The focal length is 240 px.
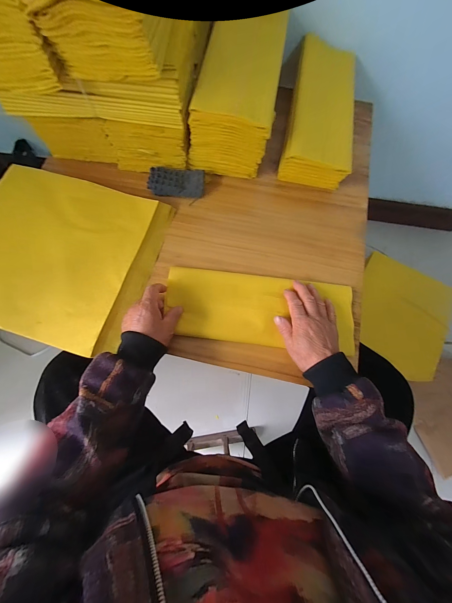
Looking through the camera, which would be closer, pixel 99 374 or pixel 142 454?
pixel 99 374

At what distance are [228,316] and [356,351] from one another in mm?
216

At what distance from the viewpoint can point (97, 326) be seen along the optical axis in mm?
384

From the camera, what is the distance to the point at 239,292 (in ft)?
1.333

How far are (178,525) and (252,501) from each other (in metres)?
0.091

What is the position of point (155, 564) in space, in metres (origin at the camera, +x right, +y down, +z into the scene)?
(-0.051, 0.189, 0.172)

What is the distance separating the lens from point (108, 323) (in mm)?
388

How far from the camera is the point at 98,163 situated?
49.8cm

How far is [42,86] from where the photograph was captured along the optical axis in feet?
1.159

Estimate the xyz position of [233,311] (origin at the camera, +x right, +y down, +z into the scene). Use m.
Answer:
(0.012, 0.016, 0.403)

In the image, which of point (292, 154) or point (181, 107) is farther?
point (292, 154)

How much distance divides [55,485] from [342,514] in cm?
28.1

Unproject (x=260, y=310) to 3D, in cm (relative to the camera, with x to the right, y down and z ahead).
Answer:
(5.7, 1.5, 39.8)

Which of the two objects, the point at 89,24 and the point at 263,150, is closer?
the point at 89,24

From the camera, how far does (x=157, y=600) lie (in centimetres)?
15.1

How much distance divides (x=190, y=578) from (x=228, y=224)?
465 mm

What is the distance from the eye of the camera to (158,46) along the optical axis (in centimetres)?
31.1

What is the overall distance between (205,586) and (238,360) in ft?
0.833

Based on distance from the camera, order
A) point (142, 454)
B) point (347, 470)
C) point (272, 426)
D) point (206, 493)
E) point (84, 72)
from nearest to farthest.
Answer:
point (206, 493) < point (347, 470) < point (84, 72) < point (142, 454) < point (272, 426)

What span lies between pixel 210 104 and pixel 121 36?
13.7 centimetres

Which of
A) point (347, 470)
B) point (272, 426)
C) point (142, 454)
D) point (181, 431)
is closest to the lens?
point (347, 470)

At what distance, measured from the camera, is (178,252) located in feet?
1.477

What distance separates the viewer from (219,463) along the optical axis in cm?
34.1
